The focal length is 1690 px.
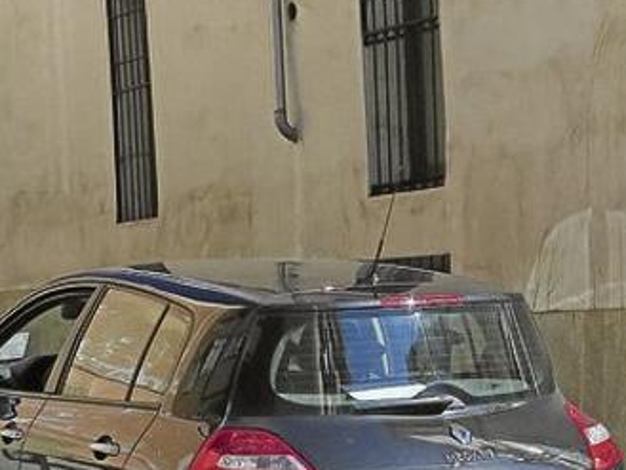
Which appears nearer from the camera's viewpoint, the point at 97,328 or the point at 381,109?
the point at 97,328

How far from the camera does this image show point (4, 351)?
24.5 ft

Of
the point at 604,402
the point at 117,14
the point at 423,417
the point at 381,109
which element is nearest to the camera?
the point at 423,417

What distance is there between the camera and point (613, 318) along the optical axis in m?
9.79

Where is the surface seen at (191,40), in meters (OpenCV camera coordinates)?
(-1.00, -1.59, 13.84)

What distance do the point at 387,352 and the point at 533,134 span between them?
184 inches

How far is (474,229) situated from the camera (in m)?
10.9

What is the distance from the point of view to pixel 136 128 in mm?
14819

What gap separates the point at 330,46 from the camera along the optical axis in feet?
40.0

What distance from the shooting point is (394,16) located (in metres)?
11.8

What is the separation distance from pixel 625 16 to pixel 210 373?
4638mm

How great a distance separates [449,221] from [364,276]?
4.76 meters

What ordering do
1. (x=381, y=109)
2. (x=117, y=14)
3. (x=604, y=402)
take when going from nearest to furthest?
(x=604, y=402), (x=381, y=109), (x=117, y=14)

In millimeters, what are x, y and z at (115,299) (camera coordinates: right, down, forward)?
(-783, 256, 6671)

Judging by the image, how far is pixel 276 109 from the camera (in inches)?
498

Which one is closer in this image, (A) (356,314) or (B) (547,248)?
(A) (356,314)

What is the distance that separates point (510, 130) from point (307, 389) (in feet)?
16.7

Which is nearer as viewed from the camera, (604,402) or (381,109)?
(604,402)

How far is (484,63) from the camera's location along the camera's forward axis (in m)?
10.7

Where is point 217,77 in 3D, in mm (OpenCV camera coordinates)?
(-761, -1262, 13467)

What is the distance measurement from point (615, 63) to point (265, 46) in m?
3.85

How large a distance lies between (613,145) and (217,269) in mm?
3848

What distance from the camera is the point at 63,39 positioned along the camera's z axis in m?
15.6
